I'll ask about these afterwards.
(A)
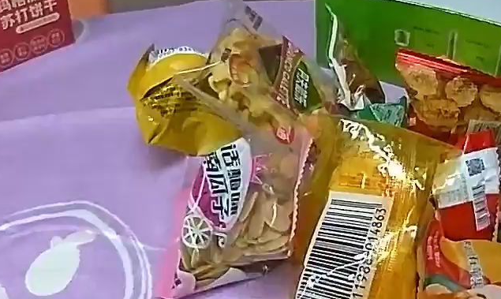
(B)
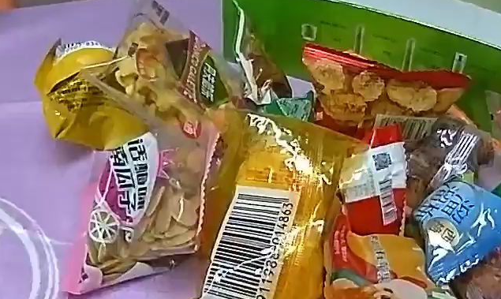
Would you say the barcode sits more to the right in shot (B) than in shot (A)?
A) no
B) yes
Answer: A)
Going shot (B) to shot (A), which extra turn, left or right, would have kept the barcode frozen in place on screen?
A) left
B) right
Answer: B)
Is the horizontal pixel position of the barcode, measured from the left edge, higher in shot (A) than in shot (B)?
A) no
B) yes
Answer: B)
